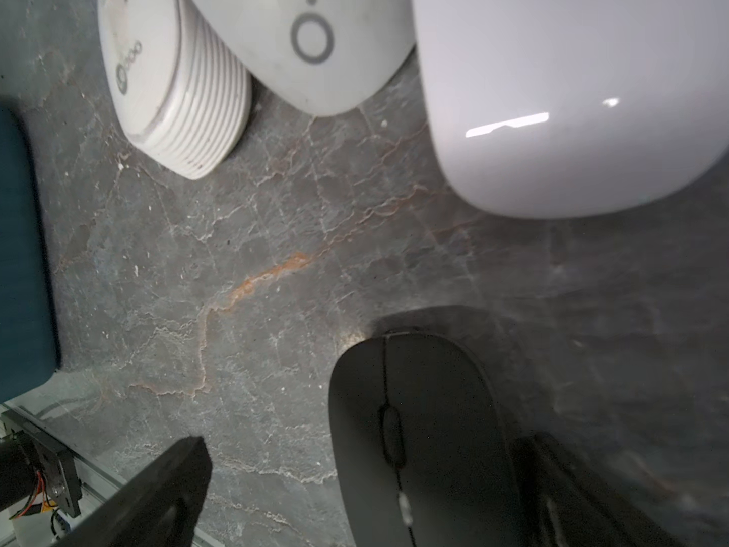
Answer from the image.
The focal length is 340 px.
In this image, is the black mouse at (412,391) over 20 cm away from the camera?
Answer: no
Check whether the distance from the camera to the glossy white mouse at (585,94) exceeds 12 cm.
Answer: no
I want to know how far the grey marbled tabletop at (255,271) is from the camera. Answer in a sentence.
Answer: From where the picture was taken, the grey marbled tabletop at (255,271) is about 14.7 cm away.
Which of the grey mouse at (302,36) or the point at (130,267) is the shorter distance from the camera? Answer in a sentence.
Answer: Of the grey mouse at (302,36) and the point at (130,267), the camera is closer to the grey mouse at (302,36).
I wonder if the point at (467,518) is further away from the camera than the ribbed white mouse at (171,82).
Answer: no
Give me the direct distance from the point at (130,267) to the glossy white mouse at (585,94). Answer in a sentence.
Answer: The distance from the point at (130,267) to the glossy white mouse at (585,94) is 23.1 cm.
